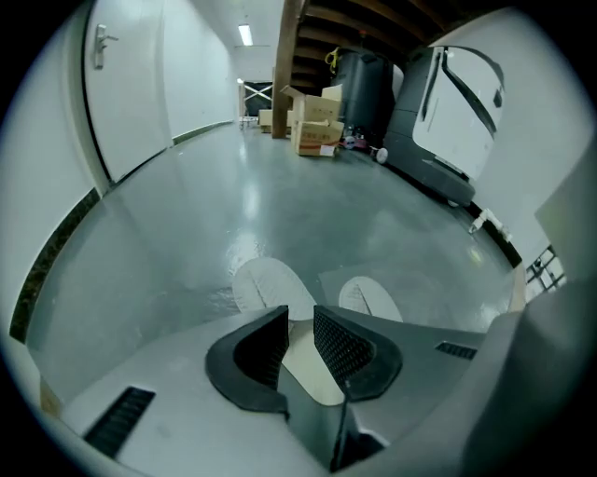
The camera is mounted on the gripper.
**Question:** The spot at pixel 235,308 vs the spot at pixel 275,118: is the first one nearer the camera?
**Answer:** Yes.

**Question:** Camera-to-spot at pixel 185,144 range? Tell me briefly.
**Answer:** Maybe 117.1 cm.

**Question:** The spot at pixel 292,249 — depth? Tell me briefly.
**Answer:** Estimated at 31.3 cm.

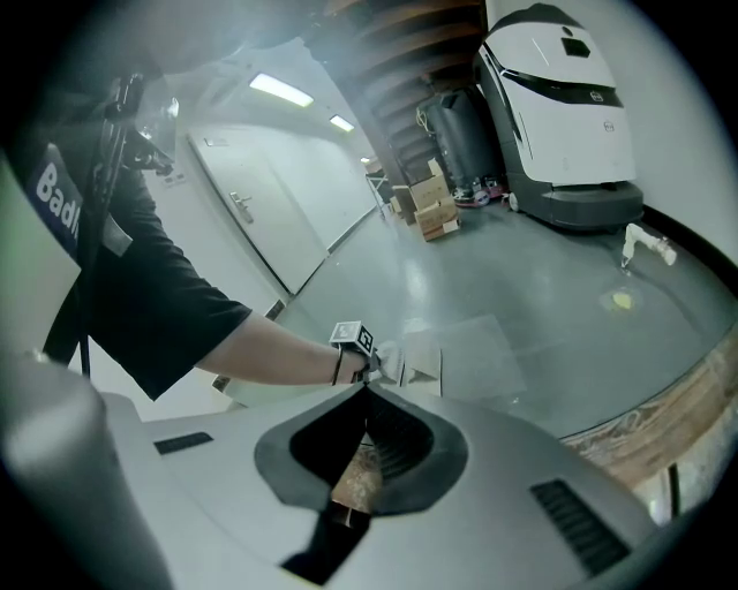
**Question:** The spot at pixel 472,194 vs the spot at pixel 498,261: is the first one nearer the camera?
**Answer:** No.

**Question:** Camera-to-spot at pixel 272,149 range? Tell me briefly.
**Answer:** Maybe 176.4 cm.

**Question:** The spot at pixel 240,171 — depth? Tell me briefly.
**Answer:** Estimated at 131.3 cm.

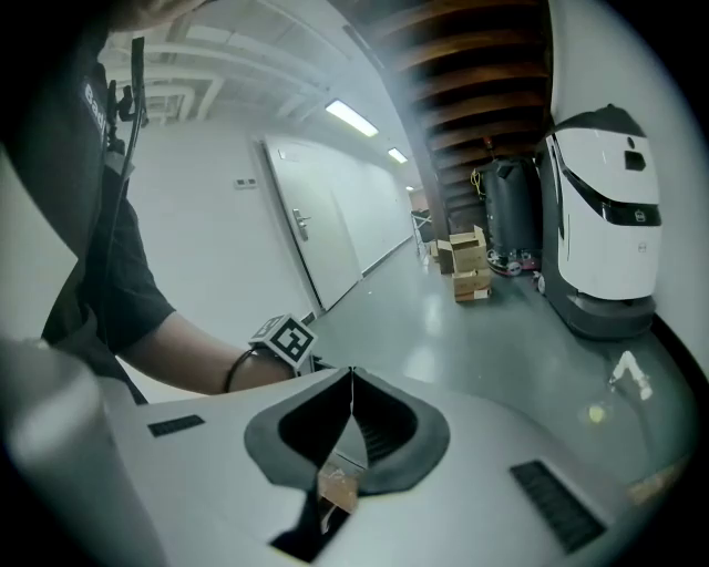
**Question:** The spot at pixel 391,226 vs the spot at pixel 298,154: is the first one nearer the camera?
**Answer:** No.

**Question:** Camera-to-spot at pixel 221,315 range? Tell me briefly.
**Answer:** Maybe 107.8 cm.

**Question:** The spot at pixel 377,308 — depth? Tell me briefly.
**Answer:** Estimated at 160.1 cm.

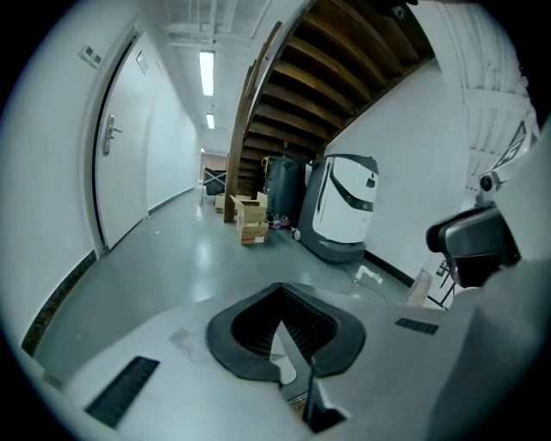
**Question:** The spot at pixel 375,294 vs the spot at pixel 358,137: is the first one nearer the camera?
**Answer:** Yes.

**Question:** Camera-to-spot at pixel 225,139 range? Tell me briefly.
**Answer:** Maybe 409.9 cm.

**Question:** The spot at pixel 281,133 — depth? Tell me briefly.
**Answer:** Estimated at 170.5 cm.

